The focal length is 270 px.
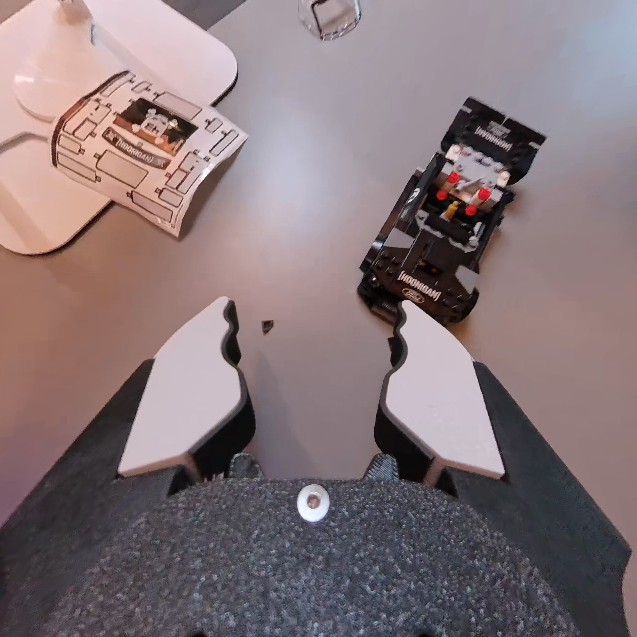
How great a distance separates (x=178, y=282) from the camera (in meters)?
0.188

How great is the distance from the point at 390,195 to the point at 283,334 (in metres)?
0.139

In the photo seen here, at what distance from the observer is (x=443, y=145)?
202 mm

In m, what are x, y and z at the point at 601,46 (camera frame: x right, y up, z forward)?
(0.269, 0.258, 0.254)

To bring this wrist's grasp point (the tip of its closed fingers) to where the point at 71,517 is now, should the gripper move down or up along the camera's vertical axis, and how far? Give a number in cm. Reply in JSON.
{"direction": "down", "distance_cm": 4.6}

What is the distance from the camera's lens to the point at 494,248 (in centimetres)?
20.9

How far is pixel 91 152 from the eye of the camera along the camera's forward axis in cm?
18.3

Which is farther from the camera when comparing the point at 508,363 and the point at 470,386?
the point at 508,363

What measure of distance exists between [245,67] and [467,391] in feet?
0.965

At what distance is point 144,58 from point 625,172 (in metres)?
0.413

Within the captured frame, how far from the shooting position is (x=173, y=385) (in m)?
0.077

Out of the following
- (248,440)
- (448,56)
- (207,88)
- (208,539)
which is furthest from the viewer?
(448,56)

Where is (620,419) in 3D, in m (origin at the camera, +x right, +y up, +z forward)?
(0.214, -0.071, 0.190)

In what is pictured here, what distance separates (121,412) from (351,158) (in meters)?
0.225

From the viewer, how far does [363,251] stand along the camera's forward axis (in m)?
0.201

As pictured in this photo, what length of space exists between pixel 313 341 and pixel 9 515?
0.203 m

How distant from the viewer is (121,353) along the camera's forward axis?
0.176 m

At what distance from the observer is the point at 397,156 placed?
8.60 inches

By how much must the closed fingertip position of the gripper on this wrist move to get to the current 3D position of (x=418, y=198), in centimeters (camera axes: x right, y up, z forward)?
(7.0, 7.3, 3.9)

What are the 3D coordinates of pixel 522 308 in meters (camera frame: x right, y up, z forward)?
(0.153, 0.007, 0.201)

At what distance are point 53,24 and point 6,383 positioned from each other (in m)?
0.275

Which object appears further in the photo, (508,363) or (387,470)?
(508,363)

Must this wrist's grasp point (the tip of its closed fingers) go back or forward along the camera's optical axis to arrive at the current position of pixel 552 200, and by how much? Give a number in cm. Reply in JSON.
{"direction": "forward", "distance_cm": 7.6}

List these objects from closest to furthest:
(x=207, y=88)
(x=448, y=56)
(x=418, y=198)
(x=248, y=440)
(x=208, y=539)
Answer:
(x=208, y=539) < (x=248, y=440) < (x=418, y=198) < (x=207, y=88) < (x=448, y=56)

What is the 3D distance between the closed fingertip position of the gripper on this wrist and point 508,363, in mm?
152

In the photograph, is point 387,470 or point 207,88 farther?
point 207,88

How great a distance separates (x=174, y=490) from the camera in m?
0.055
